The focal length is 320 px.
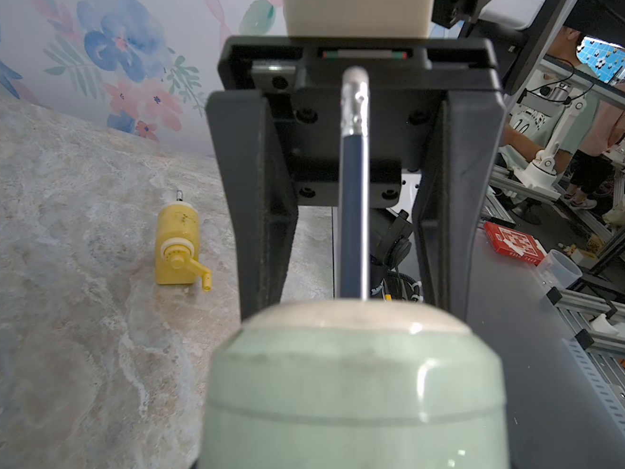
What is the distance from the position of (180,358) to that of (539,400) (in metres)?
0.496

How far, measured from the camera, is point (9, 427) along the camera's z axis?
0.294 metres

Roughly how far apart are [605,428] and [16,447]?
2.298 ft

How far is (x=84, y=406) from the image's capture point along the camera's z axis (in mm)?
316

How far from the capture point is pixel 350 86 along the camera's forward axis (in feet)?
0.306

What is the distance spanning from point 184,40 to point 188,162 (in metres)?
0.202

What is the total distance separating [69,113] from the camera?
0.702 metres

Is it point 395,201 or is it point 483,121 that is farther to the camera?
point 395,201

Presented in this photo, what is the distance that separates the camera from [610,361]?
54.3 centimetres

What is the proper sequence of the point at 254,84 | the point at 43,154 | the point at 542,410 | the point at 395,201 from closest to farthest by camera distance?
the point at 254,84, the point at 395,201, the point at 542,410, the point at 43,154

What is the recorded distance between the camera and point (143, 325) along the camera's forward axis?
38.4cm

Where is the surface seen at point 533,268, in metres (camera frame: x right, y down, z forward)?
(0.538, 0.079, 0.711)

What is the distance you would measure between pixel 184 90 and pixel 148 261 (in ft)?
1.182

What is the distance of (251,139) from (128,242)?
43.1 centimetres

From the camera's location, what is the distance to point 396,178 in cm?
13.8

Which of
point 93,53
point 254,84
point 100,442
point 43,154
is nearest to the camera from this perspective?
point 254,84

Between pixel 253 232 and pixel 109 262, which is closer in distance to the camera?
pixel 253 232

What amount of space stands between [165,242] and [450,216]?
0.357 meters

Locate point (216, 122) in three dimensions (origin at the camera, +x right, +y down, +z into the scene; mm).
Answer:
(-29, -33, 104)

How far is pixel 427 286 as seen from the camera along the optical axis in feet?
0.377

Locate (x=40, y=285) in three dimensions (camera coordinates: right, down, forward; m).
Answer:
(-0.295, 0.052, 0.390)

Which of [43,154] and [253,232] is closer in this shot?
[253,232]

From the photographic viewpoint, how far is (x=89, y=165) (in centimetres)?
55.8
